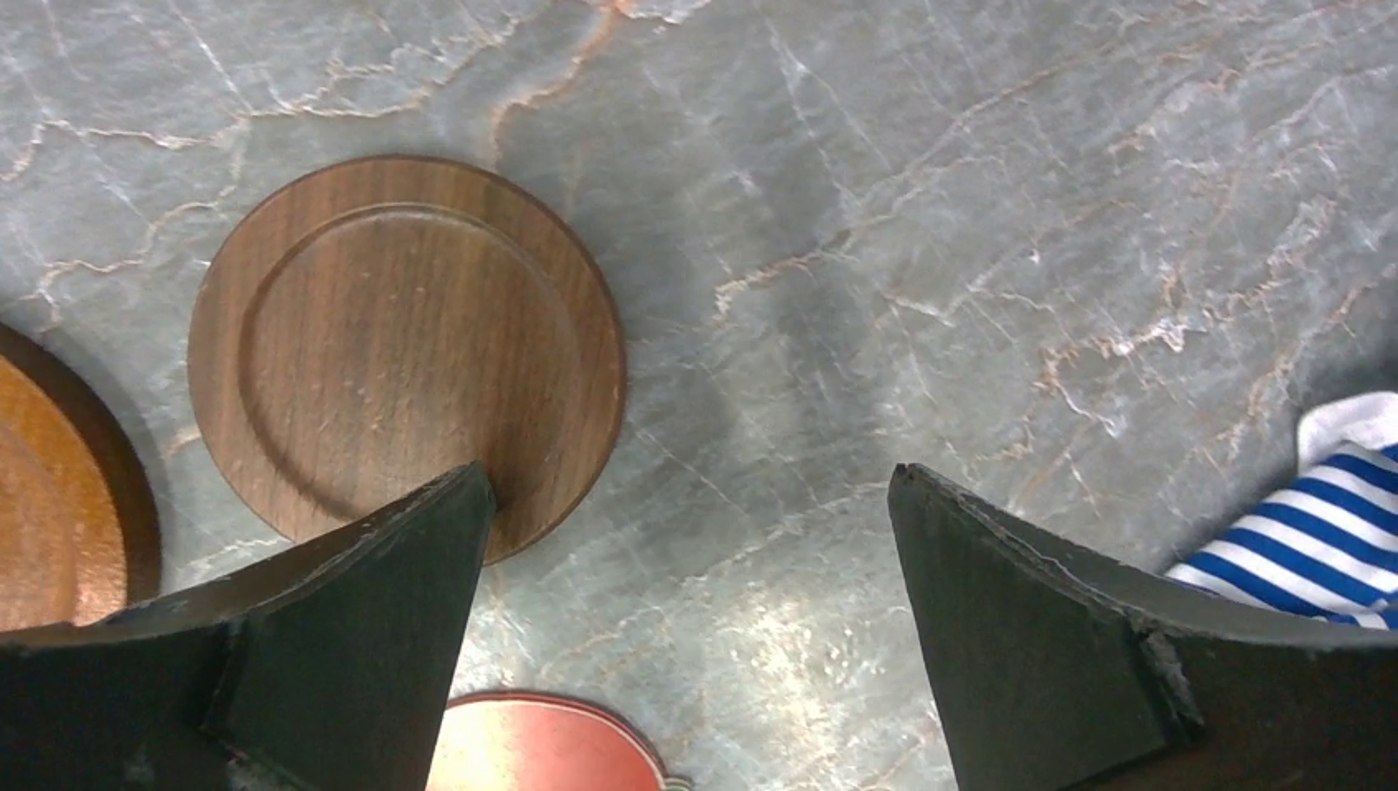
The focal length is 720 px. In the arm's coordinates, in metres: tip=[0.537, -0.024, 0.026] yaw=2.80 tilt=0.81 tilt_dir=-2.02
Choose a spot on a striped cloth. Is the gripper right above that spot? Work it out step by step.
Striped cloth: at (1303, 559)
Spot straight below the gripper: (682, 465)
Error right in the image ≈ 0.144 m
Error up in the image ≈ -0.022 m
Image right, in the arm's axes = (cos(yaw), sin(yaw)) = (cos(2.80), sin(2.80)) = (-0.942, 0.335)
Image up, in the arm's axes = (-sin(yaw), cos(yaw)) = (-0.335, -0.942)
Move = error right · image right + error up · image up = 0.144 · (-0.942, 0.335) + (-0.022) · (-0.335, -0.942) = (-0.128, 0.069) m
New position = tip + move = (0.537, -0.024) + (-0.128, 0.069) = (0.409, 0.045) m
Distance to move = √((-0.128)² + 0.069²) = 0.145 m
Lined up (within 0.02 m)? 0.145 ≥ 0.02, so no
